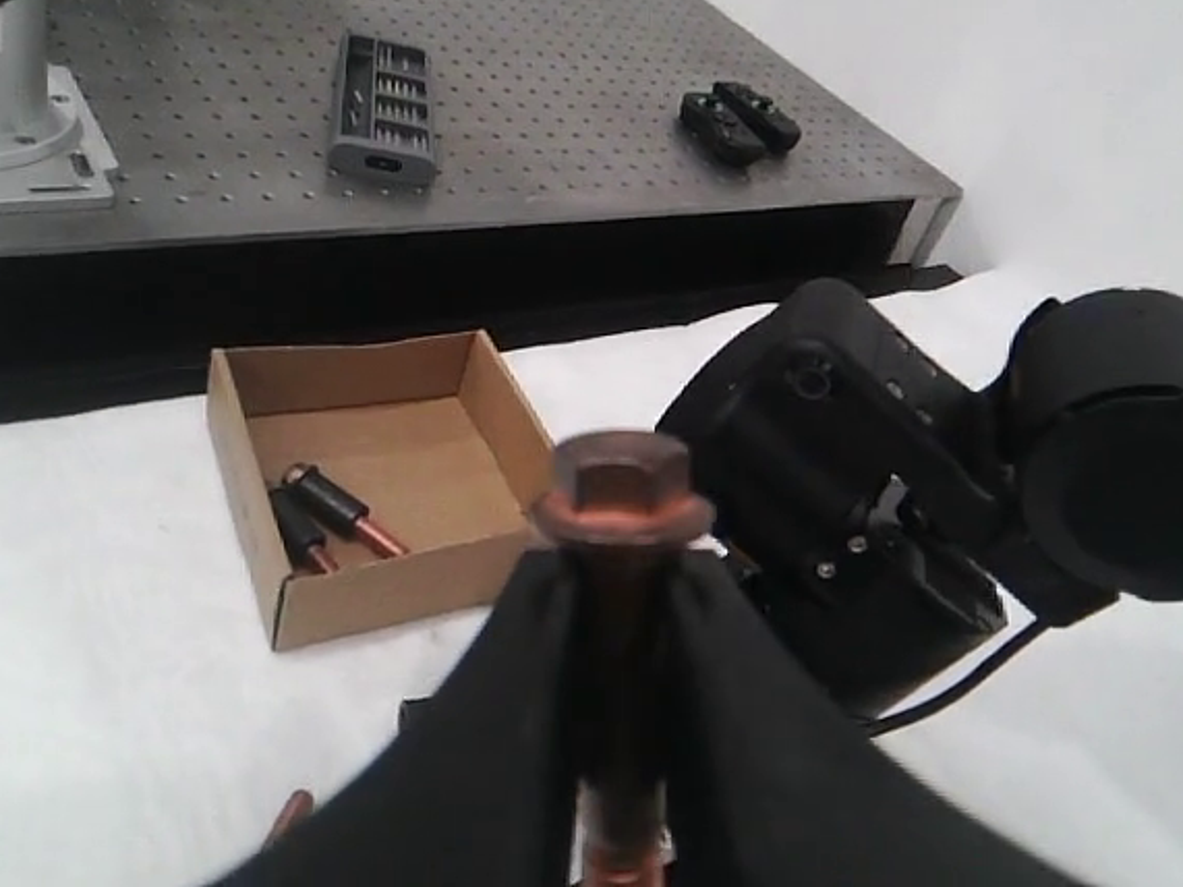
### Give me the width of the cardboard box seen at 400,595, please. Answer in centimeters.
15.7

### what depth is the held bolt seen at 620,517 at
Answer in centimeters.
10.7

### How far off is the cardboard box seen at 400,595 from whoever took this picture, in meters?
0.460

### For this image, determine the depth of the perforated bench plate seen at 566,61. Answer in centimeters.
96.5

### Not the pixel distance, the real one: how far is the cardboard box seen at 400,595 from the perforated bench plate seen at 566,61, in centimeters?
63.4

